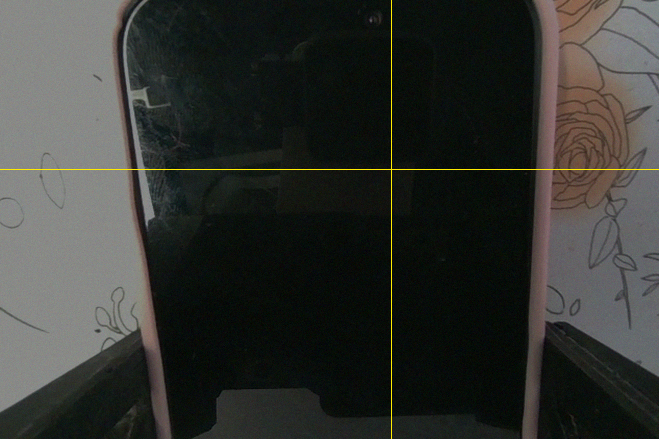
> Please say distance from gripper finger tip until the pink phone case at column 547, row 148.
6 cm
